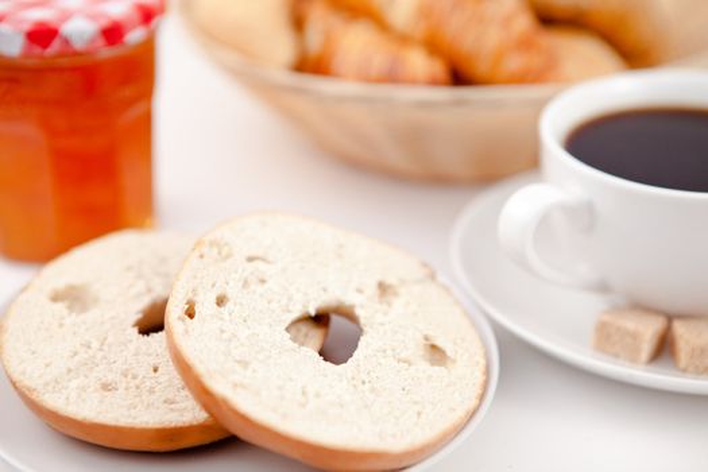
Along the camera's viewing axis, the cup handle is 0.51 m out.
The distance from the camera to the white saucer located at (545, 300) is 0.55 m.
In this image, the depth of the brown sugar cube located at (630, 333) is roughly 0.50 m.
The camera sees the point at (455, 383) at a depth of 0.48 m.
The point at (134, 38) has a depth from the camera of 0.55 m.
